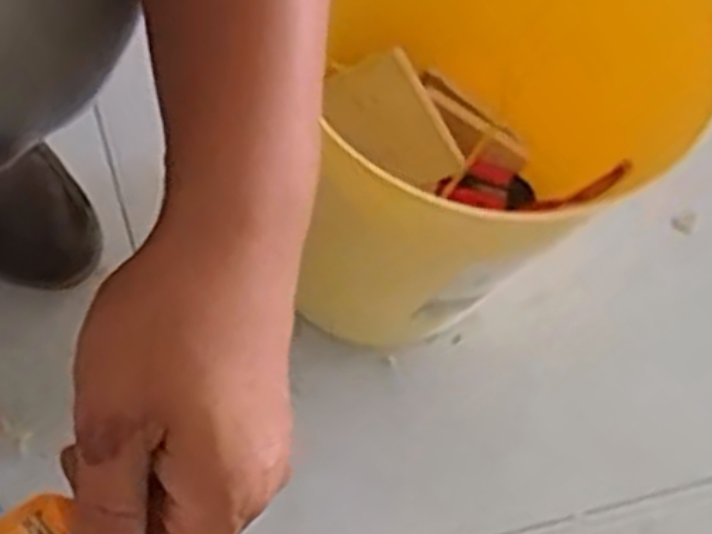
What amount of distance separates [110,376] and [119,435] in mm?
19

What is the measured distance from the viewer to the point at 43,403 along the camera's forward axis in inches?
28.45

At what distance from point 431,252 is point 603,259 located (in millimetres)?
231

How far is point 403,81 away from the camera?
69.6 cm

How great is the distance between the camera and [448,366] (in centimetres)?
79.7

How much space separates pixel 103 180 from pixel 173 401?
1.617 ft

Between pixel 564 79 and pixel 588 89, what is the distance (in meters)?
0.015

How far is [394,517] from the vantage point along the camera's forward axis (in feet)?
2.433

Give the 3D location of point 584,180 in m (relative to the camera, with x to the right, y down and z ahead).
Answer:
(0.128, -0.048, 0.663)

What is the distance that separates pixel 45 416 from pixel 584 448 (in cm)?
38.1

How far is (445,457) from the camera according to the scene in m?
0.767

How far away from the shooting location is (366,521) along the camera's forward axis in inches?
28.99

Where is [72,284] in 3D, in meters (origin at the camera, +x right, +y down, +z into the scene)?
(-0.198, 0.011, 0.734)

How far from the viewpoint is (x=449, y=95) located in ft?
2.469

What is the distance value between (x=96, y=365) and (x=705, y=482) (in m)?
0.585

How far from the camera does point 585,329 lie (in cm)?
82.8

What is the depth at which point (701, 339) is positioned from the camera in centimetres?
83.9

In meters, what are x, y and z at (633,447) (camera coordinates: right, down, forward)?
(0.193, 0.130, 0.799)
